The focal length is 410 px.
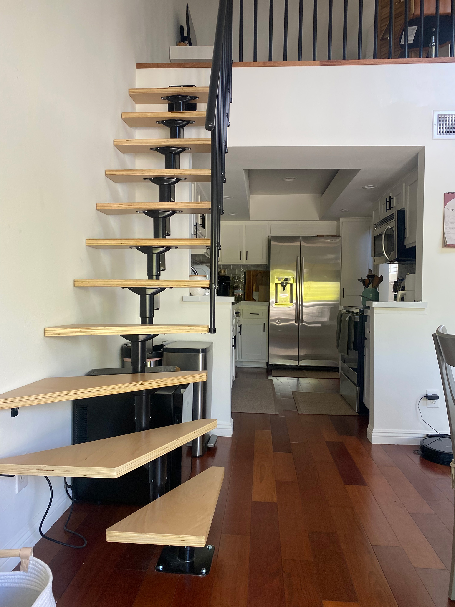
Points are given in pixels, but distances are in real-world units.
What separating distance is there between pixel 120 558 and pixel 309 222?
18.1ft

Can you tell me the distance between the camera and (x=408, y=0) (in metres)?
3.02

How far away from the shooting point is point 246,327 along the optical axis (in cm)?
613

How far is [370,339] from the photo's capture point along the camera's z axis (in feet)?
11.1

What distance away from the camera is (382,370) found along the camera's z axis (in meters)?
3.05

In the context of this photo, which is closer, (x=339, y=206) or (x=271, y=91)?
(x=271, y=91)

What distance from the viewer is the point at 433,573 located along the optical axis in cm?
159

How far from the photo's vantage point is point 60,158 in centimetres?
195

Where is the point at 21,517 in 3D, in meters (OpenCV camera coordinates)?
(-0.84, 0.87, 1.68)

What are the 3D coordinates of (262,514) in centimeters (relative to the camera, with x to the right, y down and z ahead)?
(17, 103, 201)

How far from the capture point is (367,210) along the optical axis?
5.45m

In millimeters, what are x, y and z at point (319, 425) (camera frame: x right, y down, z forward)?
(767, 1012, 3428)

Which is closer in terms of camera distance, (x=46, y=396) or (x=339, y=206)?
(x=46, y=396)

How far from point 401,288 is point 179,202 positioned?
299 centimetres

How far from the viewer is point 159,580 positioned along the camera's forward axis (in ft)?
5.08

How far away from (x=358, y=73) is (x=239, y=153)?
1020mm

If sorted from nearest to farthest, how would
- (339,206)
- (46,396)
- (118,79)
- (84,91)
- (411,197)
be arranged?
1. (46,396)
2. (84,91)
3. (118,79)
4. (411,197)
5. (339,206)

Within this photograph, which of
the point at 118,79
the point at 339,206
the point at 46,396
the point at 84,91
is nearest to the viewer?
the point at 46,396

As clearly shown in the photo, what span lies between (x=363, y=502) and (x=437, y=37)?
3278 mm

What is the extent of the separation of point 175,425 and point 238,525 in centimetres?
56

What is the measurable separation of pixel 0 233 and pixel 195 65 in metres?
2.33

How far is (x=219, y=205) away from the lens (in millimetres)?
2074
